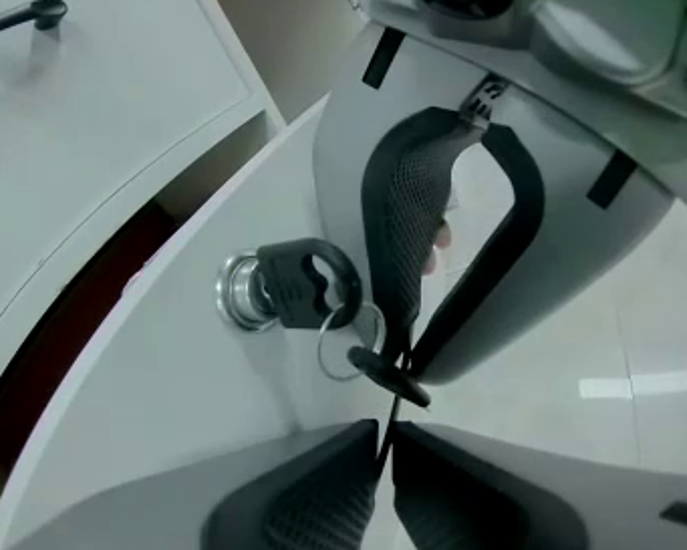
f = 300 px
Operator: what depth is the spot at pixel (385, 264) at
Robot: around 0.119m
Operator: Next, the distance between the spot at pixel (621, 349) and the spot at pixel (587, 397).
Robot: around 0.106m
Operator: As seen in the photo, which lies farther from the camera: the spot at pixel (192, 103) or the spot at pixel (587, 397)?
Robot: the spot at pixel (587, 397)
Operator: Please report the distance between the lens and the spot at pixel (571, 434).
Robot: around 0.337m
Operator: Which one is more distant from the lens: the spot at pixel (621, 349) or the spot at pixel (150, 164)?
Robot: the spot at pixel (621, 349)
